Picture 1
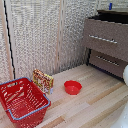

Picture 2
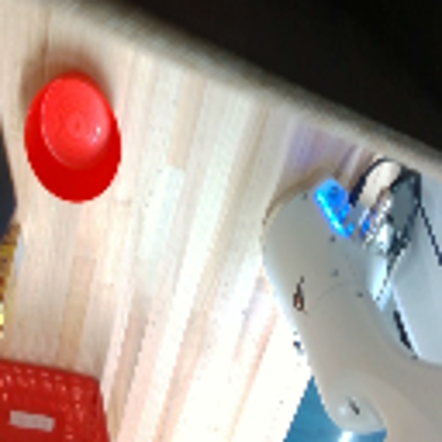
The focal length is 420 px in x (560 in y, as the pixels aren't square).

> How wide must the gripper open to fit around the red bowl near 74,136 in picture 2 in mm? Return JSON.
{"result_mm": 117}
